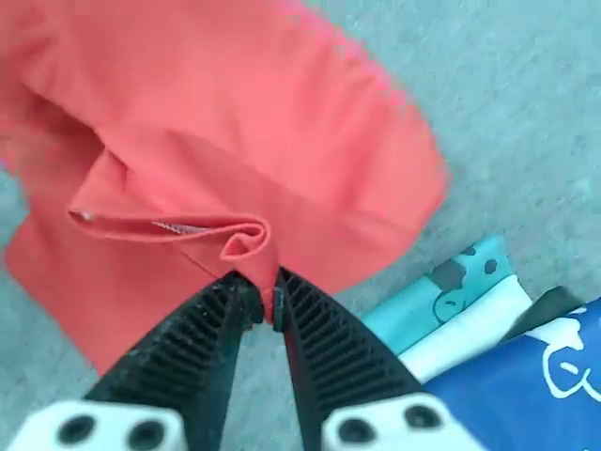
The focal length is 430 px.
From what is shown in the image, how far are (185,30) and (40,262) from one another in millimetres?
140

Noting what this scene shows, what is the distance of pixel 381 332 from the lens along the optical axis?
259mm

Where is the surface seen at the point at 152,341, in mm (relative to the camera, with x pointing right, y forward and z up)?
(-32, 96, -27)

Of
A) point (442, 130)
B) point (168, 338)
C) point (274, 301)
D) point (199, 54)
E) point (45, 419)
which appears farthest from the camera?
point (442, 130)

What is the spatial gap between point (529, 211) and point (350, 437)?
25.2 centimetres

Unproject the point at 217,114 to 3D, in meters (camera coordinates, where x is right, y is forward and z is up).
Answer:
(-0.038, 0.210, 0.052)

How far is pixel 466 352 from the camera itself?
0.243 meters

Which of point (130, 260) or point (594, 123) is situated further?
point (594, 123)

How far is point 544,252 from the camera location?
11.26 inches

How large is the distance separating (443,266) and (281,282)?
6.61 inches

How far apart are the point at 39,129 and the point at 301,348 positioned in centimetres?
18.7

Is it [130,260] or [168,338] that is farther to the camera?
[130,260]

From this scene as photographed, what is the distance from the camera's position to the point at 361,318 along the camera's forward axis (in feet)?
0.887

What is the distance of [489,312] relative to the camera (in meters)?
0.258

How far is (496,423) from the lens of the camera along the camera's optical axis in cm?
20.7

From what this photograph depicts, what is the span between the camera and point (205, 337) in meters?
0.101

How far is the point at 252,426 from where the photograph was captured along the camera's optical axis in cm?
27.5

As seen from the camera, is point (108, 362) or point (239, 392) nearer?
point (108, 362)

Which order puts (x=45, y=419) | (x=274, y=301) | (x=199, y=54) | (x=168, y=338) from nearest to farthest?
(x=45, y=419), (x=168, y=338), (x=274, y=301), (x=199, y=54)

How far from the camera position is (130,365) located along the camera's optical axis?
0.089 m

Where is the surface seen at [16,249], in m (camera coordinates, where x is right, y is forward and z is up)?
(-0.149, 0.229, -0.016)

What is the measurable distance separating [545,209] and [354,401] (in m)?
0.253

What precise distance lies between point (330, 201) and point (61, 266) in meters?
0.144
